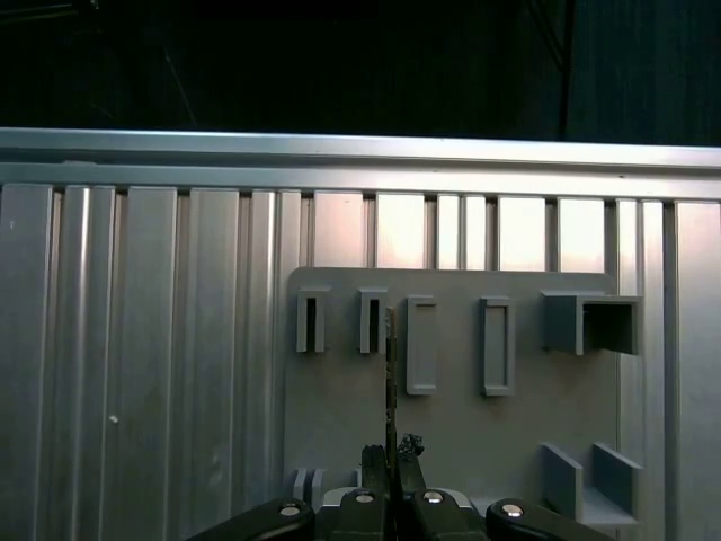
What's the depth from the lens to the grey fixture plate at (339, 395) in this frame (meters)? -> 0.274 meters
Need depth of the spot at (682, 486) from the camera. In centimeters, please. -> 28.3 centimeters
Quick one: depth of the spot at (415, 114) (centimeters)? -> 108.5 centimeters
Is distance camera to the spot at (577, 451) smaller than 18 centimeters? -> no
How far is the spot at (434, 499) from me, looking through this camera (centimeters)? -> 11.5 centimeters
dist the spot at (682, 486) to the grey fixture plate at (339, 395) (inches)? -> 9.0 inches
